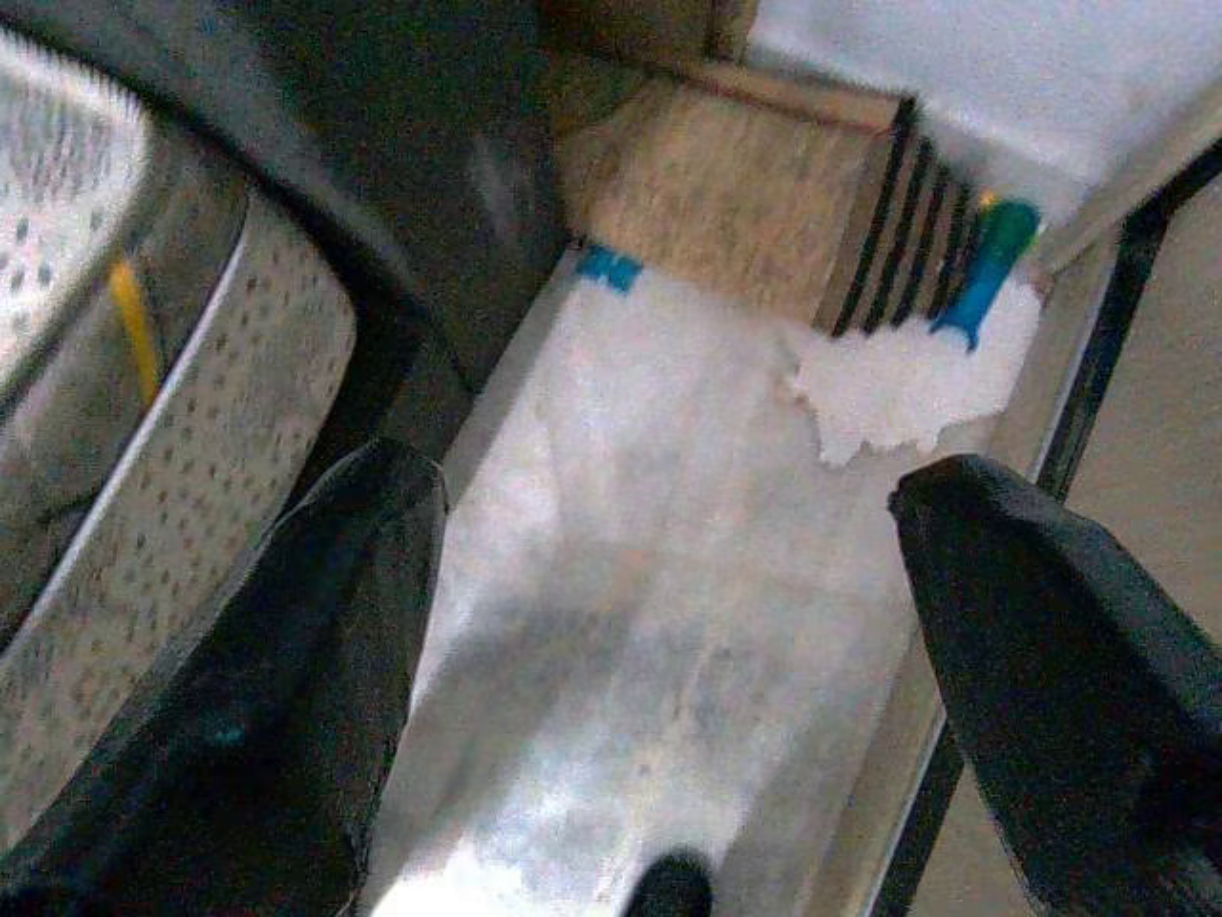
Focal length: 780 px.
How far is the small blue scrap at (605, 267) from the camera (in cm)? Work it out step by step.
True span ≈ 5.8 cm
Endpoints: (582, 257), (634, 281)
Apparent span = sqrt((634 - 582)^2 + (281 - 257)^2) = 57 px
Distance = focal length * true span / apparent span = 780 * 5.8 / 57 = 79.4 cm
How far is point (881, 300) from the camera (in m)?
0.723
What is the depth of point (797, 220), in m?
0.713
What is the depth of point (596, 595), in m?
0.711
